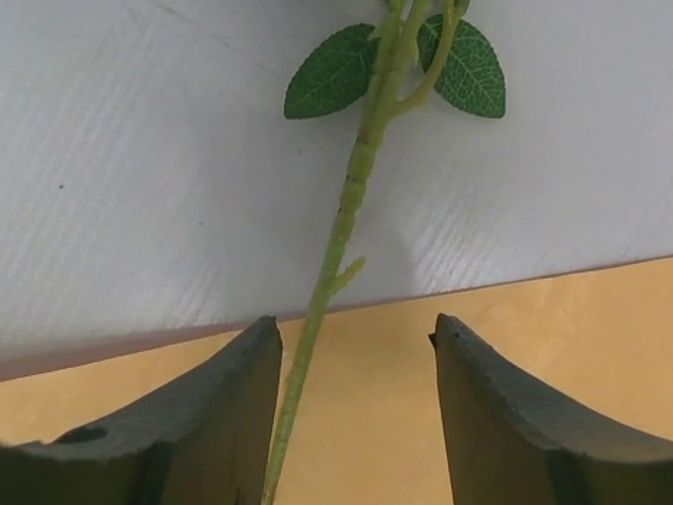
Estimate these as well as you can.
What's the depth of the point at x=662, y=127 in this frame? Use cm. Approx. 16.3 centimeters
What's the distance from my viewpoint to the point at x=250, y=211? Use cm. Approx. 16.3 centimeters
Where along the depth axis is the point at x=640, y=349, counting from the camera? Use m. Approx. 0.180 meters
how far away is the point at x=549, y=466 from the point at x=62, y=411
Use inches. Approx. 6.3 inches
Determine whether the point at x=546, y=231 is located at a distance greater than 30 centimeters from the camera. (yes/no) No
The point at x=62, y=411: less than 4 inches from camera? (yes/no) No
